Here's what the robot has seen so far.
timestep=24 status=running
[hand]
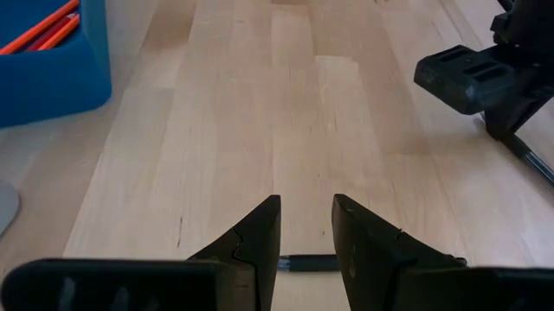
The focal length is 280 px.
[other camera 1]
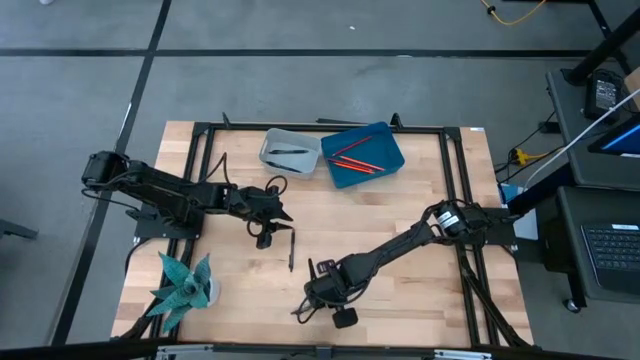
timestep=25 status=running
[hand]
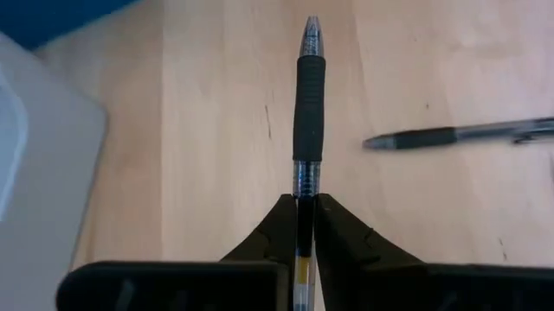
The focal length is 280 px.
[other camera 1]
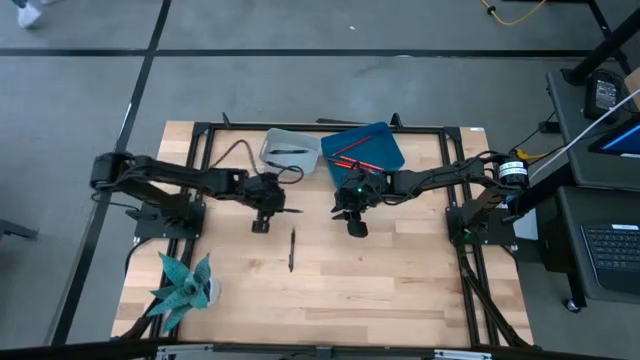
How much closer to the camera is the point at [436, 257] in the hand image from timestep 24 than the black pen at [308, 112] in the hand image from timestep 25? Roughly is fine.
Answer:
3 cm.
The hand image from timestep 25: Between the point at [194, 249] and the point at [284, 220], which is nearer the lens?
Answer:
The point at [284, 220].
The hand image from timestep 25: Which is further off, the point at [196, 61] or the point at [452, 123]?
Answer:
The point at [196, 61].
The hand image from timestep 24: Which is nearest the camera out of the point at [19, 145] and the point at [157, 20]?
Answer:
The point at [19, 145].
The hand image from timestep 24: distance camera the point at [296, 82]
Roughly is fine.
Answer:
About 29 cm.
